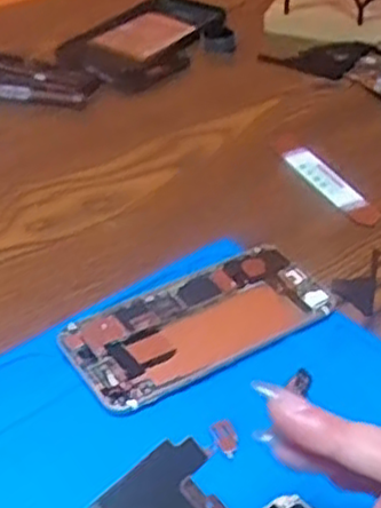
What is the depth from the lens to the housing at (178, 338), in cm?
40.9
